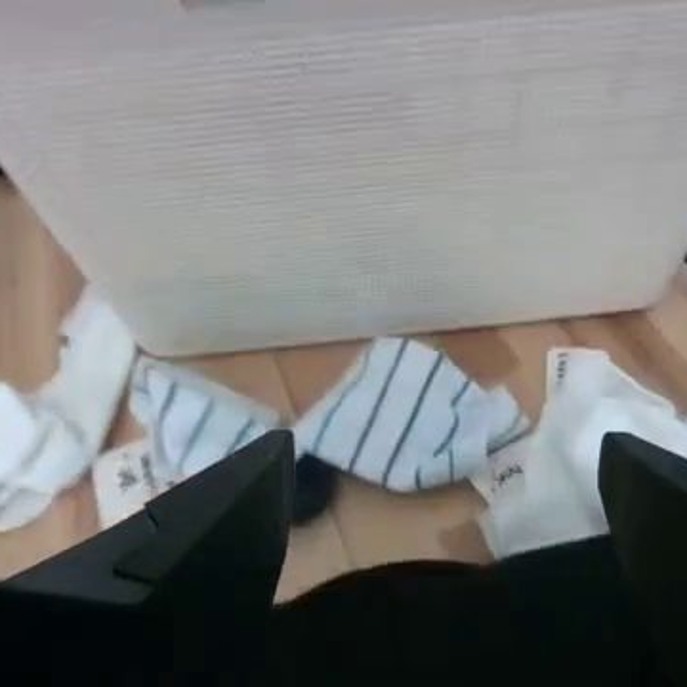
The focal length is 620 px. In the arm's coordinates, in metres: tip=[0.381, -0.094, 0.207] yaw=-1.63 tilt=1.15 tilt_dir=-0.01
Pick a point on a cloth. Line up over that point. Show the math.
Cloth: at (16, 449)
Spot straight below the gripper: (467, 670)
Offset right in the picture ~ -0.226 m
Offset up in the picture ~ 0.128 m
Picture right, in the arm's axes = (cos(yaw), sin(yaw)) = (cos(-1.63), sin(-1.63)) = (-0.059, -0.998)
Picture up, in the arm's axes = (-sin(yaw), cos(yaw)) = (0.998, -0.059)
Move = offset right * picture right + offset up * picture up = -0.226 * (-0.059, -0.998) + 0.128 * (0.998, -0.059) = (0.141, 0.218) m
New position = tip + move = (0.381, -0.094) + (0.141, 0.218) = (0.522, 0.124) m
Distance to move = sqrt(0.141**2 + 0.218**2) = 0.260 m
Lined up before moving (within 0.02 m)? 0.260 >= 0.02, so no
